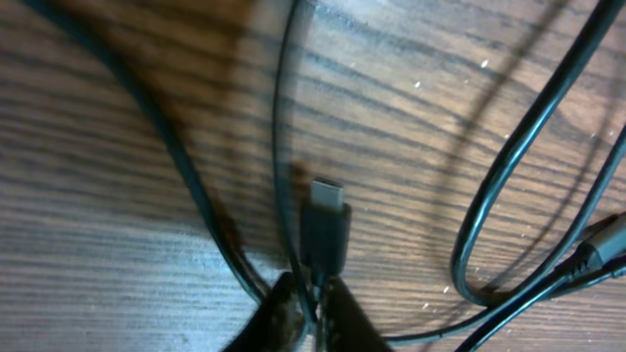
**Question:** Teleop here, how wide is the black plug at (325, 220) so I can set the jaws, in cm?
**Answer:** 1.4 cm

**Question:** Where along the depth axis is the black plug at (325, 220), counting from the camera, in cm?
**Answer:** 9.2 cm

